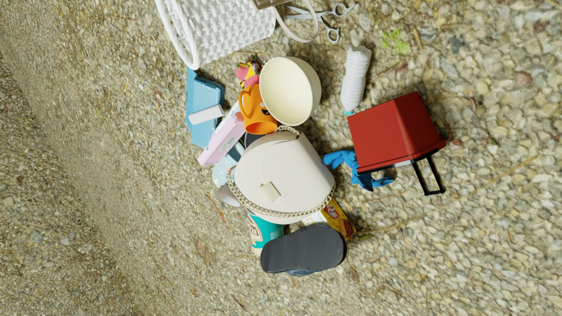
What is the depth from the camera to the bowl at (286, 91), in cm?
87.7
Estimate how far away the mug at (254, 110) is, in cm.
94.0
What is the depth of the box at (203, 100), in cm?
119.0
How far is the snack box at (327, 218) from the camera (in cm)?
99.3
